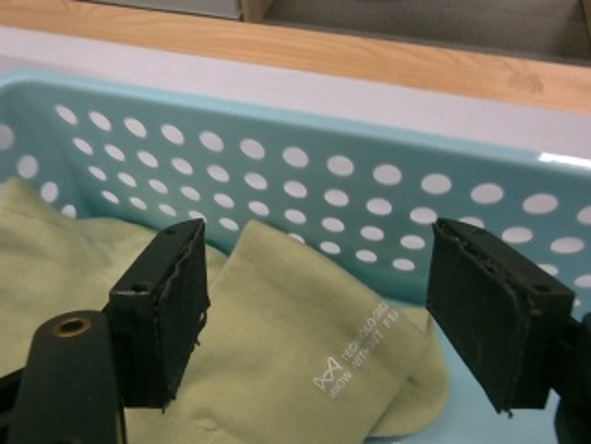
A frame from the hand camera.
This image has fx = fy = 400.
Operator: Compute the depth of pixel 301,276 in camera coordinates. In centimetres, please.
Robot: 14.7cm
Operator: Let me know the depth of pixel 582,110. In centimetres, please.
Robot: 27.8cm
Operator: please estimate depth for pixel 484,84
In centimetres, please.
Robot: 29.5cm
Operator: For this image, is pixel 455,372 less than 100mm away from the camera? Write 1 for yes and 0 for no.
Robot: 0
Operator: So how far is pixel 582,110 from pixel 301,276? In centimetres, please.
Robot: 25.3cm
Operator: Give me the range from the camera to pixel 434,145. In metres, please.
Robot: 0.116m
